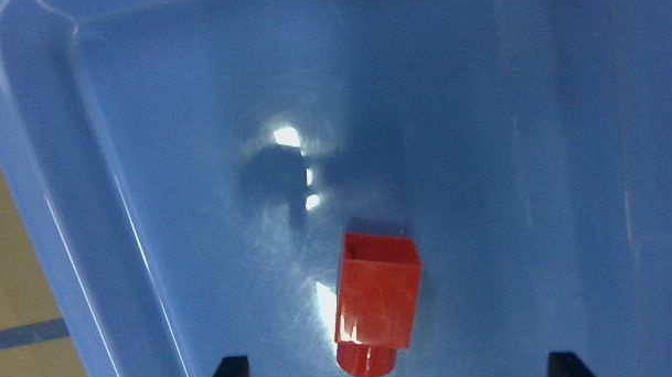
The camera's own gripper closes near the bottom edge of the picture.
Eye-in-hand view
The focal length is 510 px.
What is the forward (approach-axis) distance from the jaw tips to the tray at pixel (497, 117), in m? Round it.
0.07 meters.
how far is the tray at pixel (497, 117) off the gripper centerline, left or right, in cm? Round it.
5 centimeters right.
